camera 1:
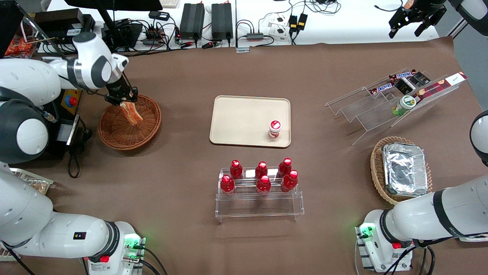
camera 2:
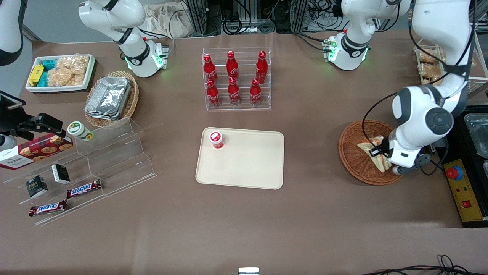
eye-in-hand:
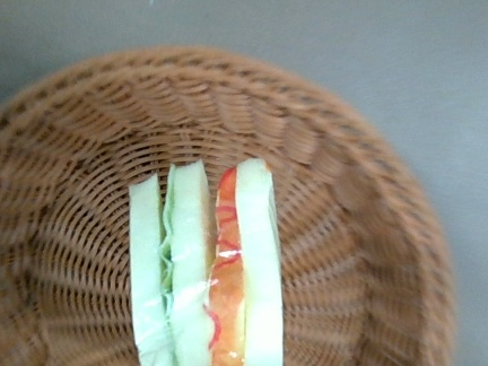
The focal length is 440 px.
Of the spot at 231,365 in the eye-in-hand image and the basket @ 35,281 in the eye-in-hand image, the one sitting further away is the basket @ 35,281 in the eye-in-hand image.
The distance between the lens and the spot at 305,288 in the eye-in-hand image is 26cm.
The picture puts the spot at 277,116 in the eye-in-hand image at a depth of 23cm.
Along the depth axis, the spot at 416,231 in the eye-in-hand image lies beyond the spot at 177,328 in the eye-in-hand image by 11cm.
